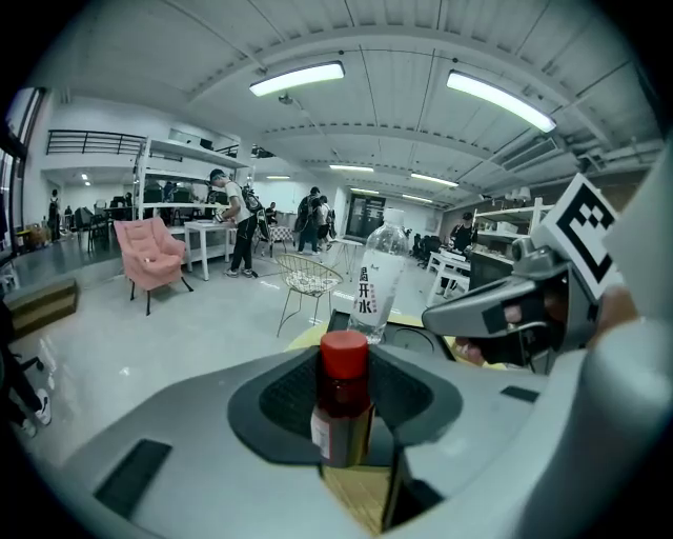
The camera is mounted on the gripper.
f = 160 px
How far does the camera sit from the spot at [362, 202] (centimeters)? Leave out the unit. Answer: 480.7
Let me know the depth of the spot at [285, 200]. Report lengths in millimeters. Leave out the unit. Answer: 5244
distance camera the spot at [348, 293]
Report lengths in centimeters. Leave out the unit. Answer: 231.9
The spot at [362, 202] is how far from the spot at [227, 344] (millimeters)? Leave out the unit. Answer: 4904
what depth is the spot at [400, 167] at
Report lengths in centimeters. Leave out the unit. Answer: 402.5
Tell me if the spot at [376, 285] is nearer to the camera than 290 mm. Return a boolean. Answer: True
